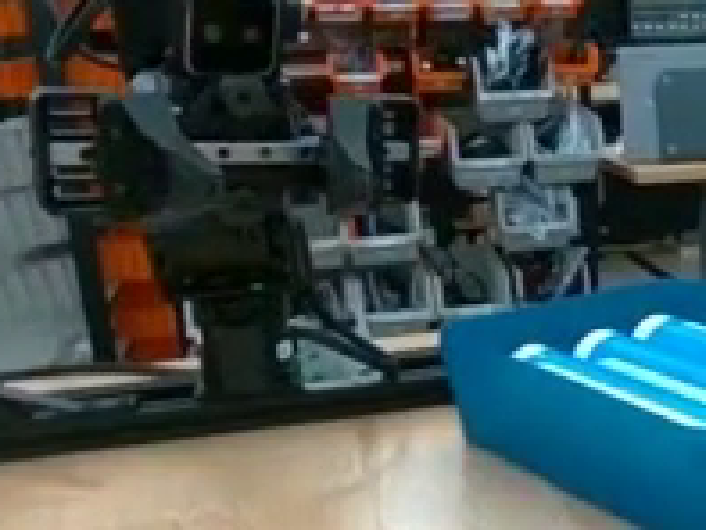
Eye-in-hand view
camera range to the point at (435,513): 23.5 in
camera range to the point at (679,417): 21.8 in
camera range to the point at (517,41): 86.2 in
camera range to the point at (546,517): 22.5 in
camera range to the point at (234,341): 29.7 in
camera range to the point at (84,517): 25.8 in
